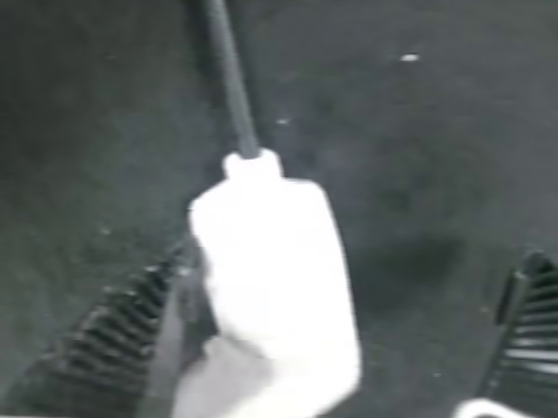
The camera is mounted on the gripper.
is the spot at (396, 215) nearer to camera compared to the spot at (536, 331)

No

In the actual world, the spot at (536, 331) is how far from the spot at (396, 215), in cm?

4.1 centimetres

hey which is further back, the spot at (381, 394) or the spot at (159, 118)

The spot at (381, 394)

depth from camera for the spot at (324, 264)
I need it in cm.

11.4 centimetres

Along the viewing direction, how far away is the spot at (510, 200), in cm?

12.7 centimetres

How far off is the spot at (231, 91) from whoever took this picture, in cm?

10.9 centimetres

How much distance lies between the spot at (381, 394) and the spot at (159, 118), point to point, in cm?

10.3 centimetres

